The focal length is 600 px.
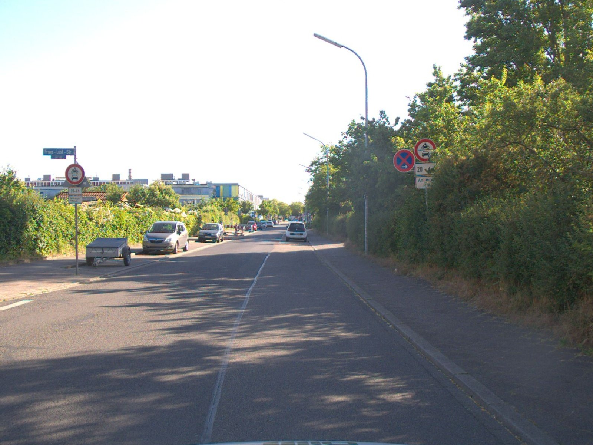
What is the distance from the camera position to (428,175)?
16.0 m

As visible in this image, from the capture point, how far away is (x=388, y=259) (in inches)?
778

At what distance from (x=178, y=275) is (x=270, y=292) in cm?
466

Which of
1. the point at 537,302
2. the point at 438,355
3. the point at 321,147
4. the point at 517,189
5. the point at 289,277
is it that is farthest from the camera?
the point at 321,147

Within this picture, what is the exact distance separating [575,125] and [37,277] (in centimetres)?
1284

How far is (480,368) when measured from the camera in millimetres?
6210

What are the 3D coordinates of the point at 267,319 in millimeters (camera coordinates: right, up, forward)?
(-457, -1437, 9360)

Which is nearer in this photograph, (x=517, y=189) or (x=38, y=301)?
(x=517, y=189)

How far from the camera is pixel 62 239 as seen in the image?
2474 centimetres

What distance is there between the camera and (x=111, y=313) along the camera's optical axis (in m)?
9.96

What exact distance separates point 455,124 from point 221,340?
13.5 m

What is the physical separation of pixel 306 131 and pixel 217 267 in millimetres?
37255

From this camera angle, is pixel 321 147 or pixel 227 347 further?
pixel 321 147

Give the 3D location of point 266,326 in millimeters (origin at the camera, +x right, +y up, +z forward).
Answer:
(-440, -1426, 8658)

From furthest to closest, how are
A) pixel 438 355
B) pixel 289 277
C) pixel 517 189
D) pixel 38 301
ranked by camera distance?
pixel 289 277
pixel 38 301
pixel 517 189
pixel 438 355

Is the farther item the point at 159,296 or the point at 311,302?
the point at 159,296

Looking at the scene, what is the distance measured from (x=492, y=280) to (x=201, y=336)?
5790mm

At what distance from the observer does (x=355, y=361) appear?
6.54 metres

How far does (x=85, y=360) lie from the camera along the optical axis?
650 centimetres

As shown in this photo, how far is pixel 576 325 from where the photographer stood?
300 inches

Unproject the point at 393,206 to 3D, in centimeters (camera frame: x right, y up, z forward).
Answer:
(354, 57, 2205)

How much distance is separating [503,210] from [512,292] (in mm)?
1512

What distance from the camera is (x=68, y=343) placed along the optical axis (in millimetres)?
7436
